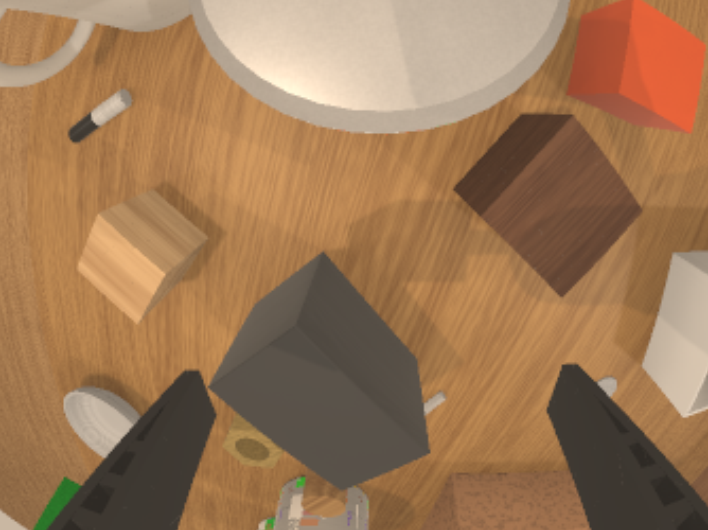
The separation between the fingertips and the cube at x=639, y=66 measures 15.3 centimetres.
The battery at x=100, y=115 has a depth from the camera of 14.1 centimetres.
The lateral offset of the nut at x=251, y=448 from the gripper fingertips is 9.0 centimetres to the left.
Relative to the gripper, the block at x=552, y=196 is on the right.
